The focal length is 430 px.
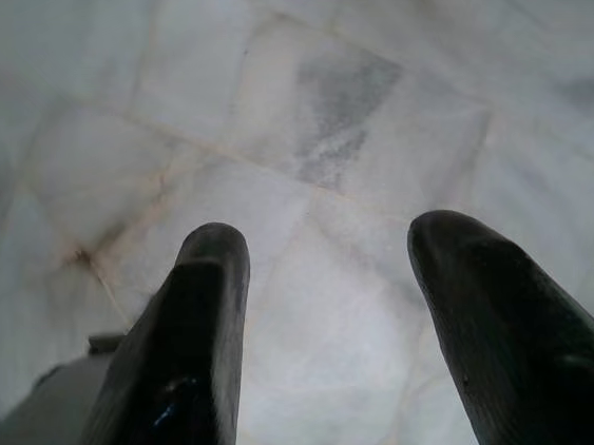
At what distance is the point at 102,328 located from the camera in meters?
0.615

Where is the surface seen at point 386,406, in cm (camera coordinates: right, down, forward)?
(14.6, 30.1, 68.6)

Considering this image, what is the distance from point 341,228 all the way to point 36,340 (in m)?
0.494

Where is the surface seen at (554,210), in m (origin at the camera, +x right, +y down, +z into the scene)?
(0.509, -0.024, 0.843)

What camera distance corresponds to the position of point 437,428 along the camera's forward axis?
27.57 inches

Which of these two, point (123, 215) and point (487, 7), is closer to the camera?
point (123, 215)

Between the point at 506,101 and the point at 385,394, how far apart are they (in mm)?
610

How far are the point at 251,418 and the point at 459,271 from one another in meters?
0.648

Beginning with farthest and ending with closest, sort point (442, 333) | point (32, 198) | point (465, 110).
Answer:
point (465, 110) > point (32, 198) > point (442, 333)

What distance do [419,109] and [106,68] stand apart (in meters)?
0.531

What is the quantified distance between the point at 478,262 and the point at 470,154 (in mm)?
772

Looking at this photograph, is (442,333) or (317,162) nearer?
(442,333)

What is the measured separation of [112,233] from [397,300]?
1.536 ft

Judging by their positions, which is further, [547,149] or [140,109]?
[547,149]

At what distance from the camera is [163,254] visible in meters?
0.641

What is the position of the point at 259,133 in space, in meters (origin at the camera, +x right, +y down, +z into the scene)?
(-0.063, -0.146, 0.685)

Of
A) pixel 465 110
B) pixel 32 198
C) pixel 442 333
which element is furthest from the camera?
pixel 465 110

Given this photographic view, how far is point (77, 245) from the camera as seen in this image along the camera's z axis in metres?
0.619

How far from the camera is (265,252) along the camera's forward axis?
0.671 metres

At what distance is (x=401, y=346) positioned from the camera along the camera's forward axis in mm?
699

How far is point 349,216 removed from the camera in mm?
700

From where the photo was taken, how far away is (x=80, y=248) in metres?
0.619

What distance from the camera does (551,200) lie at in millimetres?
843
